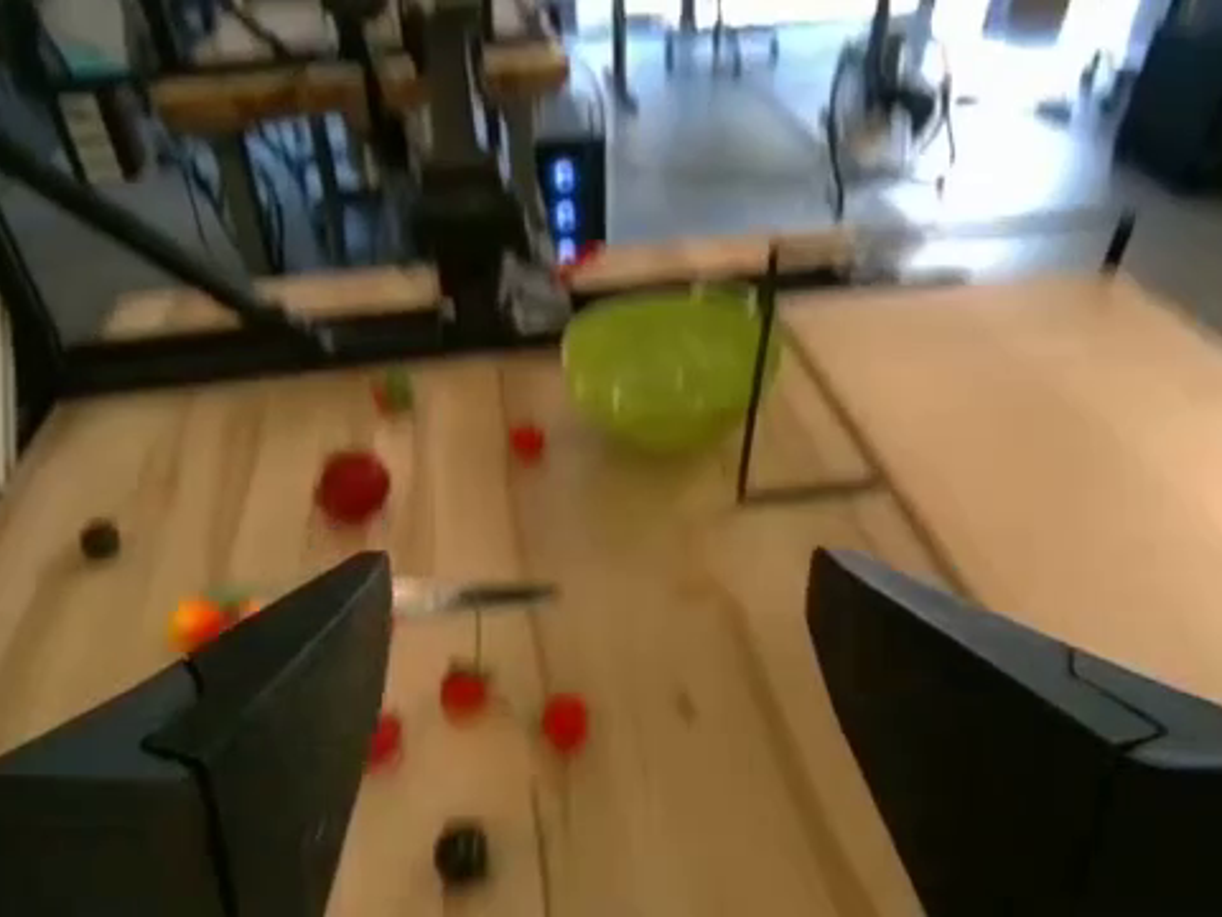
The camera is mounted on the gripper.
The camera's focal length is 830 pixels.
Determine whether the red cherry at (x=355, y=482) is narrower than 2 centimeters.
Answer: no
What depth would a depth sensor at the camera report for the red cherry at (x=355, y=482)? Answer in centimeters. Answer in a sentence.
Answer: Its depth is about 53.6 centimeters.
